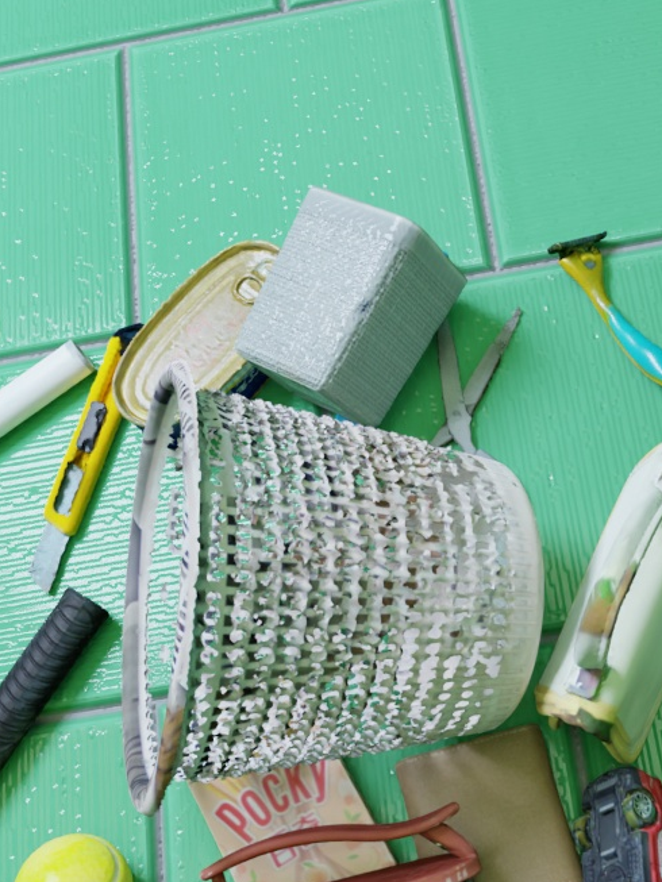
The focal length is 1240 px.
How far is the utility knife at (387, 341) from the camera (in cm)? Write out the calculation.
Edge pixels: (435, 242), (331, 414)
Actual span across the line of sight ≈ 13.1 cm
Apparent span = √((435 - 331)² + (414 - 242)²) = 201 px
Depth = focal length × actual span / apparent span = 1240 × 13.1 / 201 = 80.8 cm
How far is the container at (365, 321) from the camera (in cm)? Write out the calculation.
Edge pixels: (397, 215), (306, 399)
Actual span across the line of sight ≈ 12.8 cm
Apparent span = √((397 - 306)² + (399 - 215)²) = 205 px
Depth = focal length × actual span / apparent span = 1240 × 12.8 / 205 = 77.4 cm
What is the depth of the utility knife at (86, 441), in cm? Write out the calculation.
Edge pixels: (135, 324), (35, 584)
Actual span across the line of sight ≈ 18.3 cm
Apparent span = √((135 - 35)² + (584 - 324)²) = 279 px
Depth = focal length × actual span / apparent span = 1240 × 18.3 / 279 = 81.3 cm
